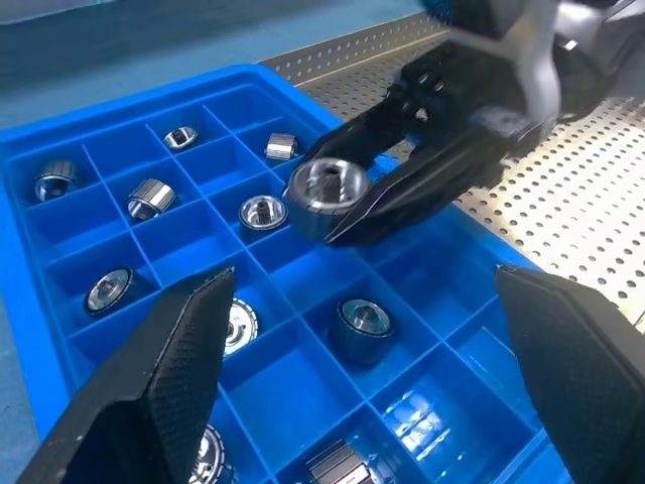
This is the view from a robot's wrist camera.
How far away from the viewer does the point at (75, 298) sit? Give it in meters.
0.241 meters, roughly.
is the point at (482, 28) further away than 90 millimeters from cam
yes
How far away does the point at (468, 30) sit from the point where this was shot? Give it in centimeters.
The point at (468, 30) sits about 15.7 centimeters away.
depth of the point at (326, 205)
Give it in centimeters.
16.2 centimeters or so.
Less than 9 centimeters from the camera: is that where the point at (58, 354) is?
no
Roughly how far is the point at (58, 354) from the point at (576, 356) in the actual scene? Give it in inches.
Around 7.8 inches, point to point.
